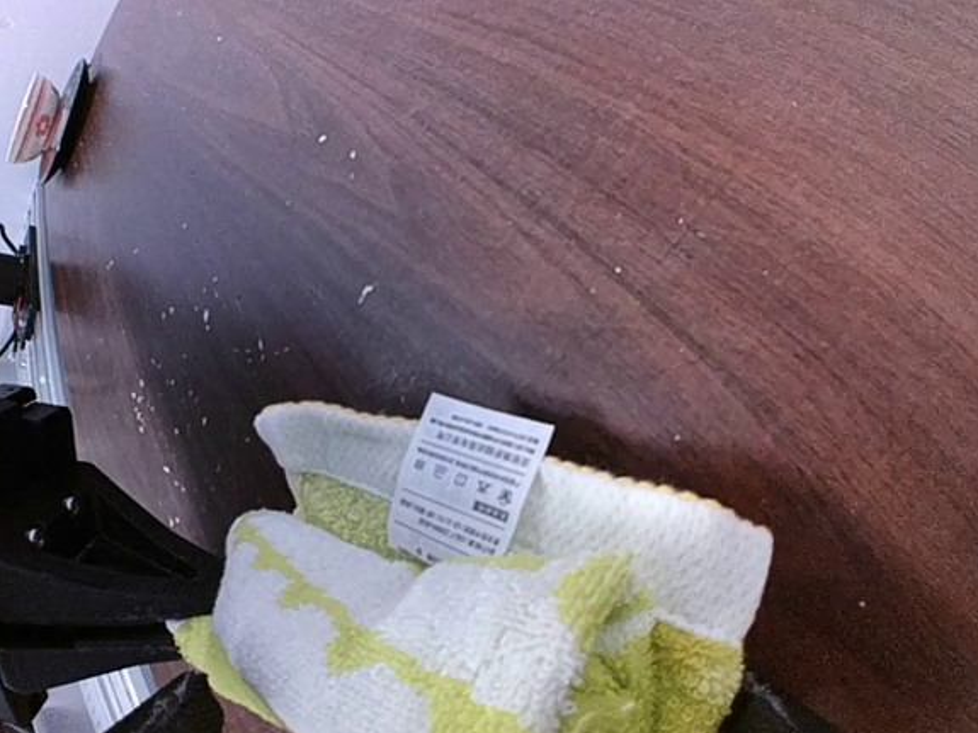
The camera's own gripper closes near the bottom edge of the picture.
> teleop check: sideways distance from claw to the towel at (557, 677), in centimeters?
right 1.3
